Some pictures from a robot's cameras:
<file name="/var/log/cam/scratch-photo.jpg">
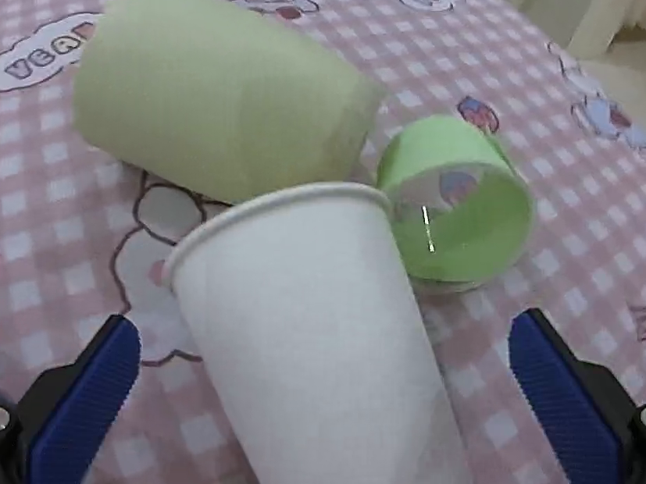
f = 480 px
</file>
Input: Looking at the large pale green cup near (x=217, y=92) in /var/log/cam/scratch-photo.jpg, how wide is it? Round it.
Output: 7 centimeters
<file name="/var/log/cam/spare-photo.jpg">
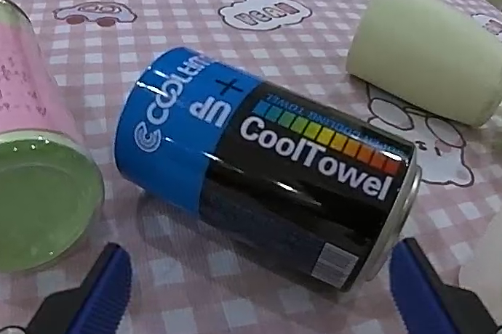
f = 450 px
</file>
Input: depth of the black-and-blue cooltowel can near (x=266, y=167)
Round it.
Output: 15 centimeters
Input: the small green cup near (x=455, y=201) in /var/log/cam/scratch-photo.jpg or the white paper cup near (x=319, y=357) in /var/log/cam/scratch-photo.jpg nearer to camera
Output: the white paper cup
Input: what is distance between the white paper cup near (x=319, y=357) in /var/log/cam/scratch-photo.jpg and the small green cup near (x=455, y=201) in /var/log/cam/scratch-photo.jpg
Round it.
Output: 14 centimeters
